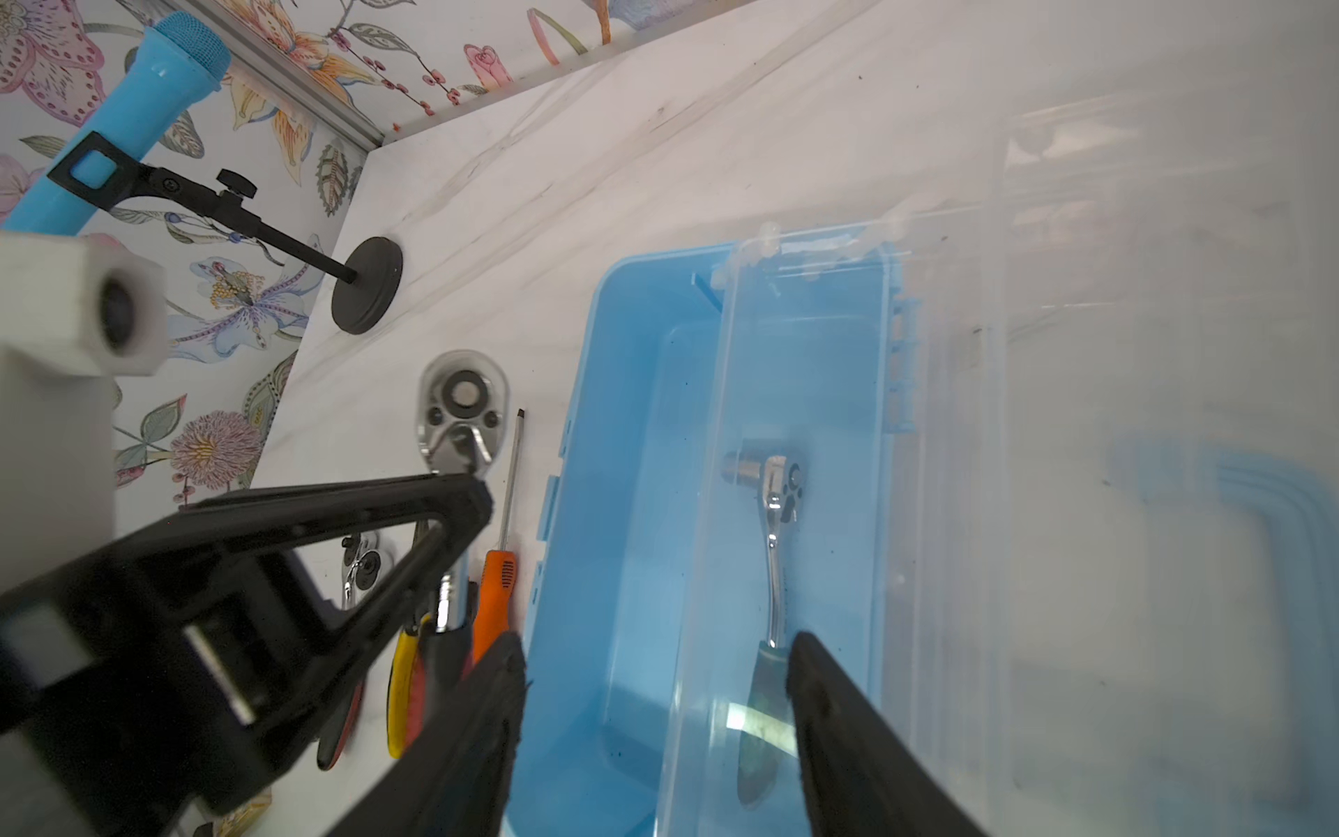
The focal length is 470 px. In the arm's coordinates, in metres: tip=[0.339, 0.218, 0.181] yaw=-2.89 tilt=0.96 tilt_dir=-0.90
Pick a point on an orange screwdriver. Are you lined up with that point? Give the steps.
Orange screwdriver: pixel (499, 565)
Going straight down, the gripper lands at: (816, 620)
Offset right in the picture ~ -0.204 m
Offset up in the picture ~ 0.031 m
Picture right, in the arm's axes = (cos(yaw), sin(yaw)) = (cos(-2.89), sin(-2.89)) = (-0.969, -0.249)
Picture up, in the arm's axes = (-sin(yaw), cos(yaw)) = (0.249, -0.969)
Move = offset right * picture right + offset up * picture up = -0.204 * (-0.969, -0.249) + 0.031 * (0.249, -0.969) = (0.205, 0.021) m
New position = tip + move = (0.339, 0.218) + (0.205, 0.021) = (0.544, 0.239) m
Length of the move = sqrt(0.205**2 + 0.021**2) = 0.206 m
Lined up (within 0.02 m)? 0.206 >= 0.02, so no
